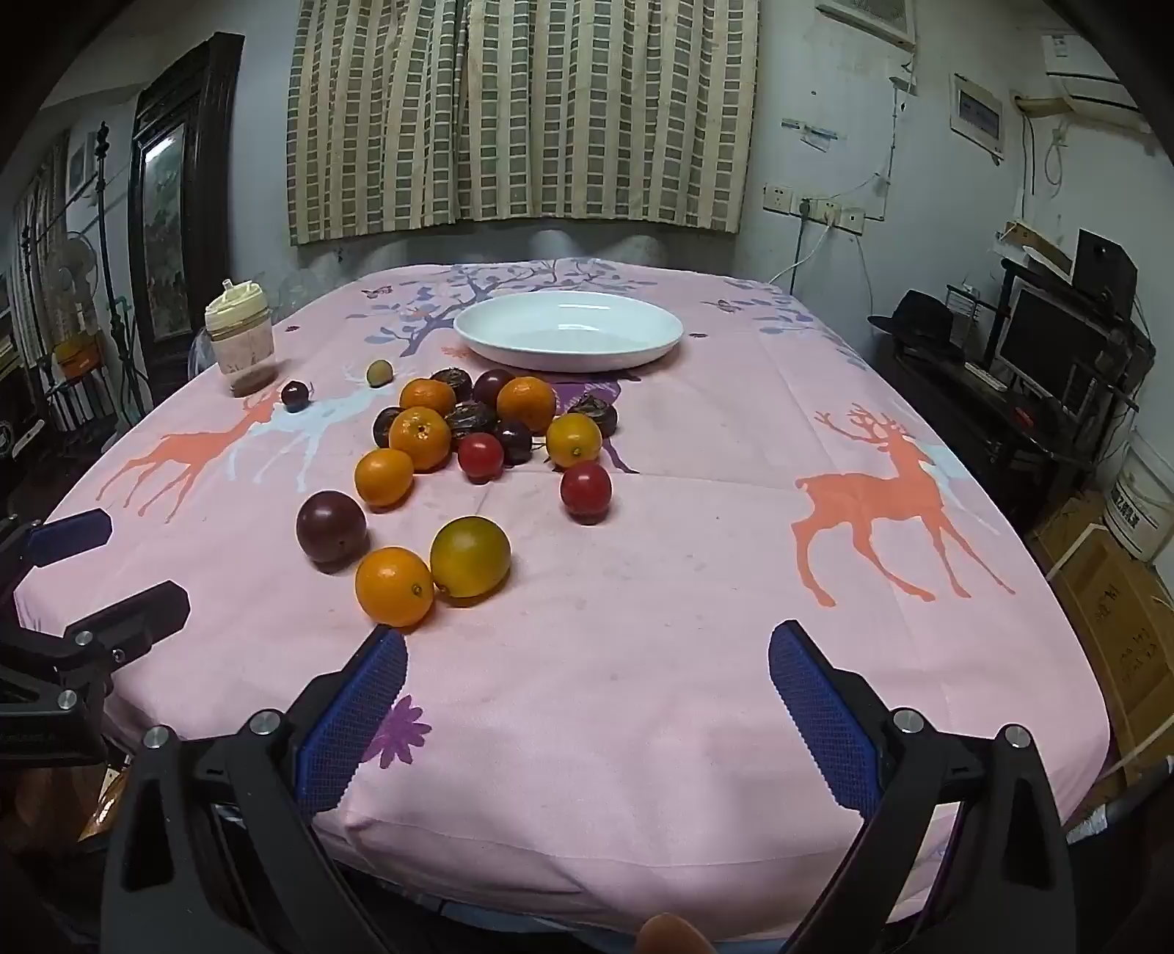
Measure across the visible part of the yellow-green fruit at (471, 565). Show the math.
Actual span ≈ 3.8 cm
Edge pixels: (463, 517), (477, 596)
Span in pixels = √((477 − 463)² + (596 − 517)²) = 80 px
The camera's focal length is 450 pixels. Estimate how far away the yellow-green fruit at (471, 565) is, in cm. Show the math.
Distance from the camera = focal length × actual span / span in pixels = 450 × 3.8 / 80 = 21.4 cm
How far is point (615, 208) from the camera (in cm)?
106.6
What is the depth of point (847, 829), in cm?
11.3
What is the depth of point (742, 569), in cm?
23.0
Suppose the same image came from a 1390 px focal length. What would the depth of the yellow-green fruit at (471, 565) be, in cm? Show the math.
Distance from the camera = focal length × actual span / span in pixels = 1390 × 3.8 / 80 = 66.0 cm
